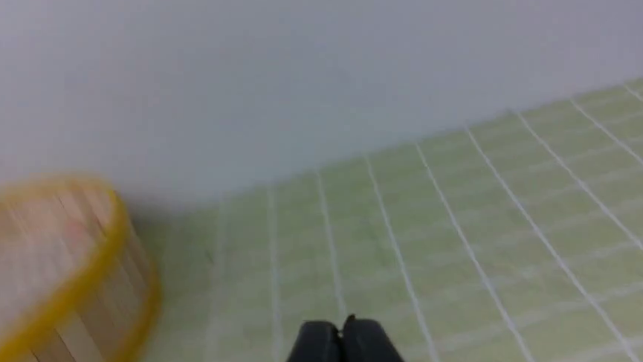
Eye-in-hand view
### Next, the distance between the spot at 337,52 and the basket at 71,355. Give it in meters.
~0.324m

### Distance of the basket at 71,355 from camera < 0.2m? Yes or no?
no

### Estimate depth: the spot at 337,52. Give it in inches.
~23.0in

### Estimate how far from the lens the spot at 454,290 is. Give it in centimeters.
~41.6cm

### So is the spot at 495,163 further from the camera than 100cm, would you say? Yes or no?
no

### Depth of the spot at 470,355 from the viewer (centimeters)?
~36.5cm

